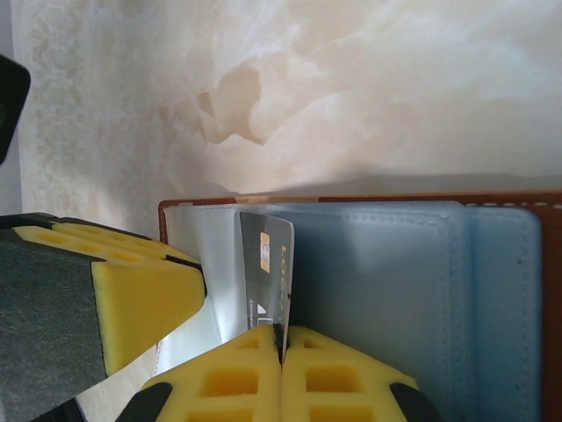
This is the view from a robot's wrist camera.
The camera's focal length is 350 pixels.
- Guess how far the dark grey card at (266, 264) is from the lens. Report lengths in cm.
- 9.8 cm.
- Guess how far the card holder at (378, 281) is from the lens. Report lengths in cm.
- 7.6 cm.
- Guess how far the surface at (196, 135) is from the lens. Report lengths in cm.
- 14.5 cm.
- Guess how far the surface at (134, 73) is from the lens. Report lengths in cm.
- 18.6 cm.
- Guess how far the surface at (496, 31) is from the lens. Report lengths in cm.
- 6.5 cm.
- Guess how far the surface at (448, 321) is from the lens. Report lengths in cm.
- 6.5 cm.
